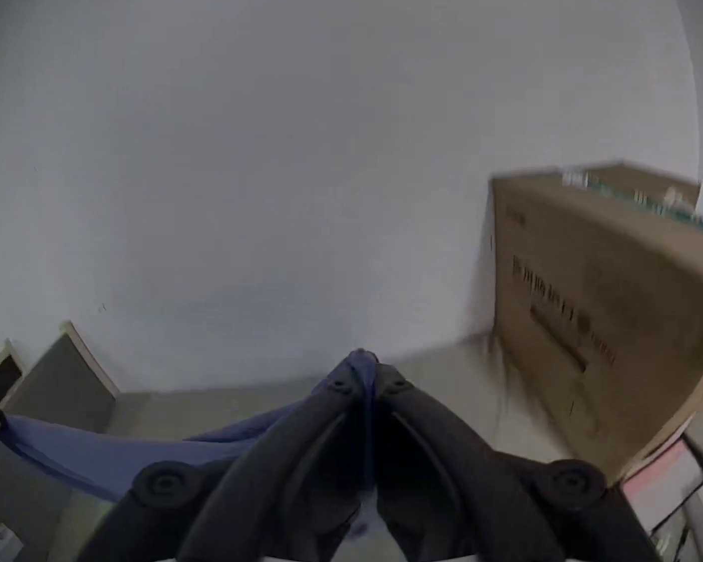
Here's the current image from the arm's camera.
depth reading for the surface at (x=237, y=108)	50.8 centimeters
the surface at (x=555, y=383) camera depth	50.0 centimeters
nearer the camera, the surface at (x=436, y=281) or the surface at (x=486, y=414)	the surface at (x=486, y=414)
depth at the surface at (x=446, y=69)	48.6 centimeters
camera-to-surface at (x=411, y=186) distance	61.6 centimeters
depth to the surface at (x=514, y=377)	65.7 centimeters
